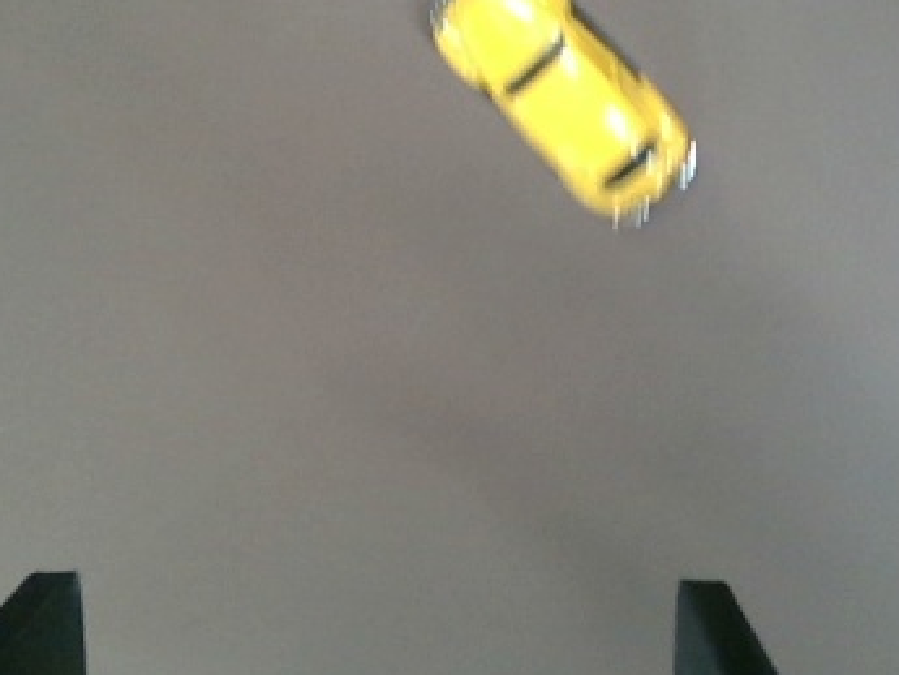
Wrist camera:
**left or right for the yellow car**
right

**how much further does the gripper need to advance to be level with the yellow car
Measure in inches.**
approximately 7.7 inches

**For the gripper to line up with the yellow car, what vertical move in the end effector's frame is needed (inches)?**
up 4.3 inches

